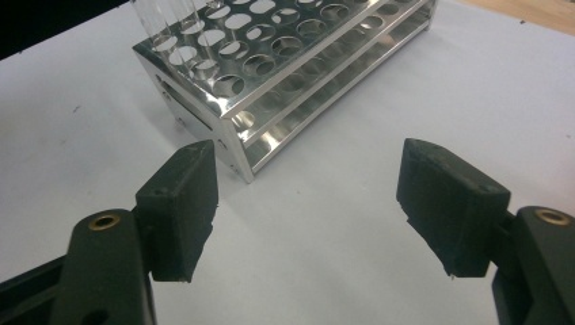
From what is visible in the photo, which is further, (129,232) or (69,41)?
(69,41)

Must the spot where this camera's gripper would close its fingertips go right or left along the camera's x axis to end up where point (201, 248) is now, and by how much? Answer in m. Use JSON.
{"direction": "left", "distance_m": 0.033}

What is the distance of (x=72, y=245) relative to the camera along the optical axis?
61 millimetres

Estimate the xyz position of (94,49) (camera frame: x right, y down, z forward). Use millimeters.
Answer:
(-222, -130, 336)

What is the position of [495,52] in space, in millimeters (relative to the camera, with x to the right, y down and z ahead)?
(190, -101, 267)

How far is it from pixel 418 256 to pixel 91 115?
0.297m

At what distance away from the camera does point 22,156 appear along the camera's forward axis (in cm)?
25.3

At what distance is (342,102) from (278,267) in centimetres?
14.6

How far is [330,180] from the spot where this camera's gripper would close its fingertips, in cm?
10.1

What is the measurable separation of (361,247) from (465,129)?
0.413 feet

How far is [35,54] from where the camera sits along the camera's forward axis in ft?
1.118

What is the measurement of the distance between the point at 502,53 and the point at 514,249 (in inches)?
10.79

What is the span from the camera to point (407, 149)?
0.315 feet

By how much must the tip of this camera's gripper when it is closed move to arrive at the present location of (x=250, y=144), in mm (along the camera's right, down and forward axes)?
(-32, -18, 75)

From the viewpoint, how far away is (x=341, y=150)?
224mm

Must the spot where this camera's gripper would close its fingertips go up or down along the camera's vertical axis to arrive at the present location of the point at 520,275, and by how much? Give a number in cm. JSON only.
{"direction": "down", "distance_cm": 1.8}

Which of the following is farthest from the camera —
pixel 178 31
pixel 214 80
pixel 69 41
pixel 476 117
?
pixel 69 41

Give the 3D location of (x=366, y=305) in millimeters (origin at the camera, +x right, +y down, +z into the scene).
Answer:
(45, 80, 164)

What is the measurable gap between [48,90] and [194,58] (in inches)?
8.75

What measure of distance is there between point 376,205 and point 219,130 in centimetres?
11.3

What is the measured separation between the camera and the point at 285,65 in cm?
17.2

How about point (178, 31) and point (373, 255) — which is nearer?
point (373, 255)

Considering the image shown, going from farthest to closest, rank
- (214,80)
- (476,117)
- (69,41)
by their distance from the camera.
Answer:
(69,41), (476,117), (214,80)

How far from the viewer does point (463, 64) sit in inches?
10.33

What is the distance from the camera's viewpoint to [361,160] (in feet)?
0.713

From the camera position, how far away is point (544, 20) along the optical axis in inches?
12.43
